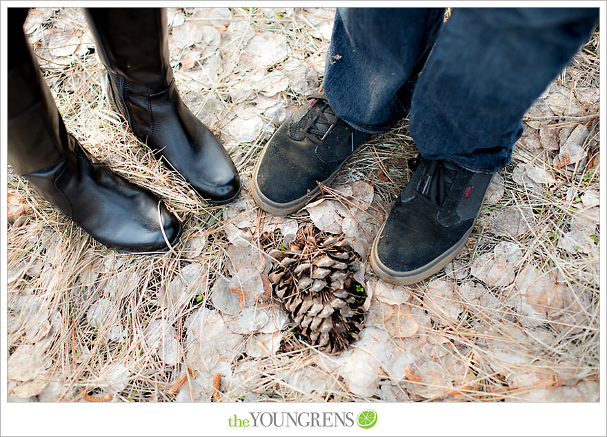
From the image, estimate how long the pine cone at pixel column 321, row 288 really is.
(A) 152 mm
(B) 106 mm
(A)
Of the tall black boot at pixel column 74, row 163 and the blue jeans at pixel column 449, row 74, which is a longer way from the camera?
(A) the blue jeans
(B) the tall black boot
(B)
Jaw opening for the pine cone at pixel column 321, row 288?
(A) 57 mm
(B) 100 mm
(B)
